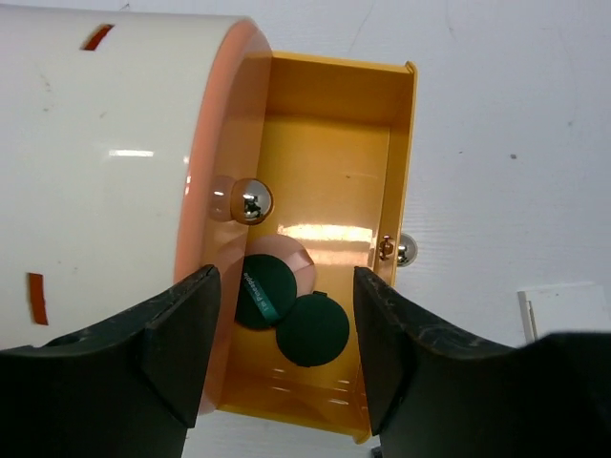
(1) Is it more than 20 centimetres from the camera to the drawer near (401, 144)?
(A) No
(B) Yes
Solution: B
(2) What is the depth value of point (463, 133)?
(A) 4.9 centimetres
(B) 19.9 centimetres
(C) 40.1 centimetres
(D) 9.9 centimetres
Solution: C
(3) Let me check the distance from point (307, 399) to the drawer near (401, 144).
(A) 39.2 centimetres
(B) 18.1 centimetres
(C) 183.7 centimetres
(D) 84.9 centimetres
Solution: B
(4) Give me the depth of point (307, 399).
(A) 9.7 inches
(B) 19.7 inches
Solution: A
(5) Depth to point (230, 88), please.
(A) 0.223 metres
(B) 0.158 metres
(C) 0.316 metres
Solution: B
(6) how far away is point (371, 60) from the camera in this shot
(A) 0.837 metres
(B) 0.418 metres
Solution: B
